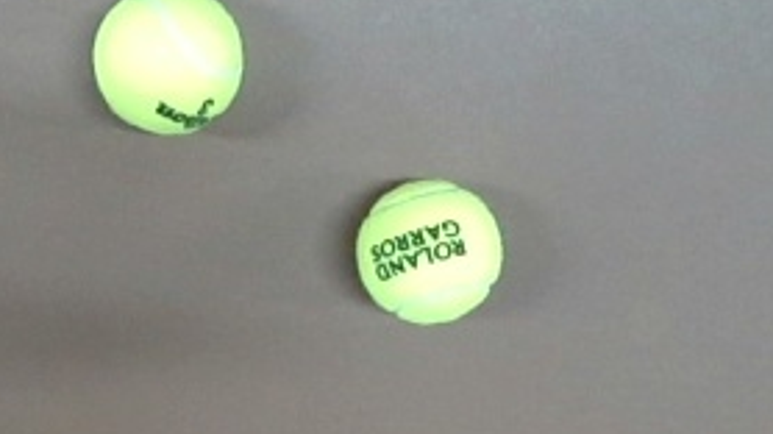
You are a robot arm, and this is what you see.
If this photo were turned upside down, which would then appear lower in it: the printed ball @ (426, 251) or the plain ball @ (168, 57)?
the plain ball
To tow the plain ball @ (168, 57) toward the nearer side edge of the picture, do you pull it right?
no
If the robot shifts sideways to the camera's left, does it go toward or away from the plain ball @ (168, 57)?
toward
